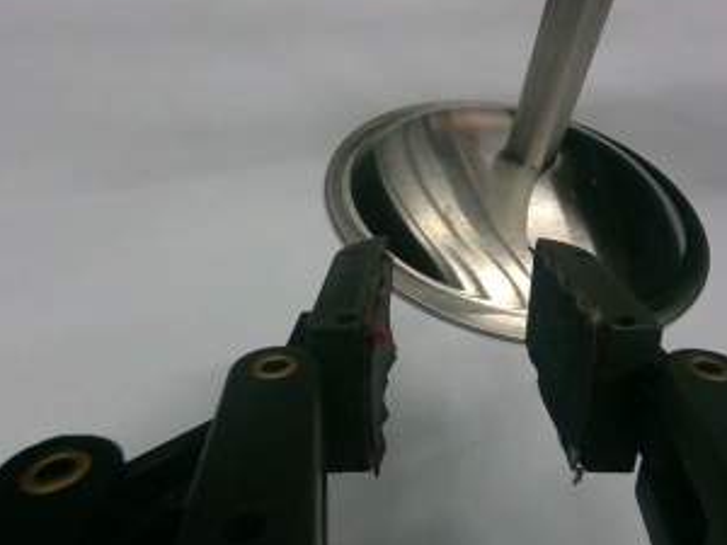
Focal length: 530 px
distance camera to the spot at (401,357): 144 millimetres
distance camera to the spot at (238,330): 147 millimetres
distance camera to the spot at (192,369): 138 millimetres
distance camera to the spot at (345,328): 73 millimetres
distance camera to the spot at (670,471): 59 millimetres
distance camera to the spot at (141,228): 174 millimetres
